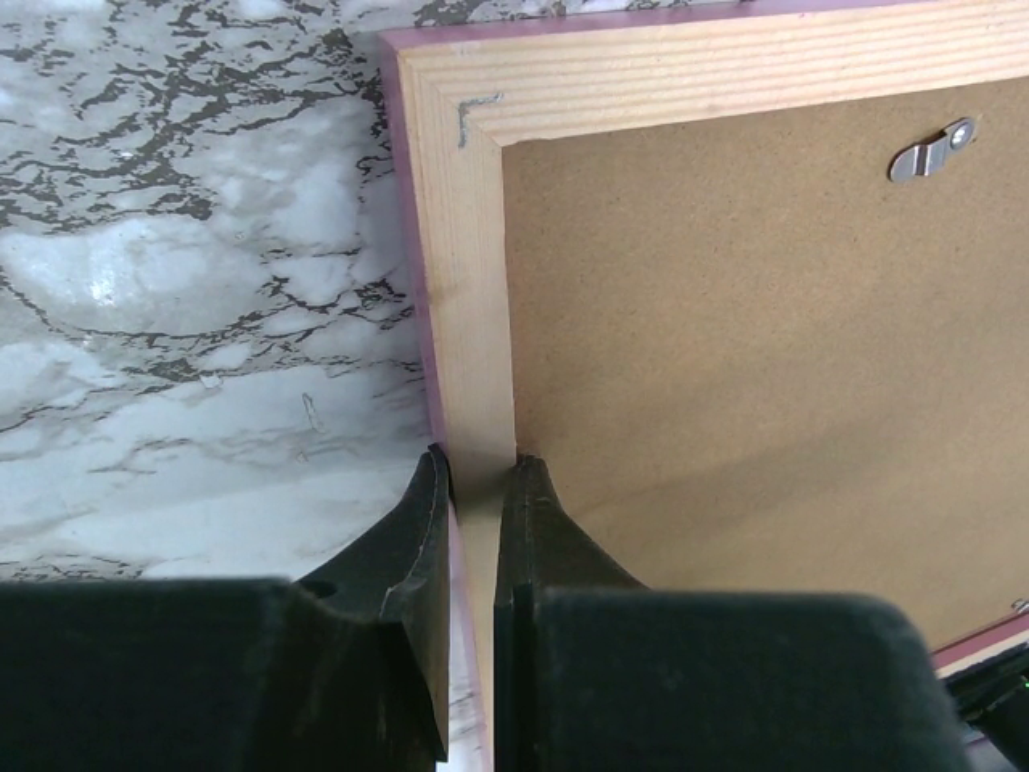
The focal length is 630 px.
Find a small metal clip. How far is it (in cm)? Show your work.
Position in the image: (923, 160)
Edges: (889, 177), (972, 131)
Apparent size = sqrt((972 - 889)^2 + (177 - 131)^2) = 95 px
Actual size: about 2.3 cm
Depth = focal length * actual size / apparent size = 630 * 2.3 / 95 = 15.3 cm
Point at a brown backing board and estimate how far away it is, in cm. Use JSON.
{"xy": [769, 338], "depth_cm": 16.0}
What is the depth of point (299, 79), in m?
0.101
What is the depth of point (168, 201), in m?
0.105
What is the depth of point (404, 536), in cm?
9.4
